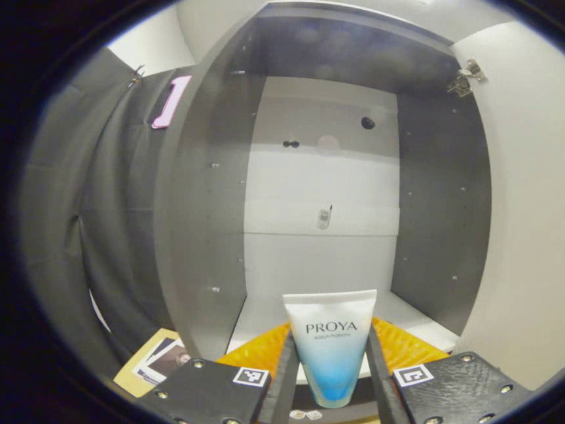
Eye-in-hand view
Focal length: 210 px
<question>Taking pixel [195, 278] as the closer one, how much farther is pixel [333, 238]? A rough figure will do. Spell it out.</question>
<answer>Twenty-six centimetres.</answer>
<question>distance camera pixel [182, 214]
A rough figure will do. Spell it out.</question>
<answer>Seventeen centimetres.</answer>
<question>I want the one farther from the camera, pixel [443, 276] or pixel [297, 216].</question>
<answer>Pixel [297, 216].</answer>
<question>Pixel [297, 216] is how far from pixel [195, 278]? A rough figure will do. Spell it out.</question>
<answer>Thirty centimetres.</answer>
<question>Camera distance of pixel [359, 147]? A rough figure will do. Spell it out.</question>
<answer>Forty-seven centimetres.</answer>
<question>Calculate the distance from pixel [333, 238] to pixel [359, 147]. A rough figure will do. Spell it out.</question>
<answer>Twenty-six centimetres.</answer>
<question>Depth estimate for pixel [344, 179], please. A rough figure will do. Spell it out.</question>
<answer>Forty-six centimetres.</answer>
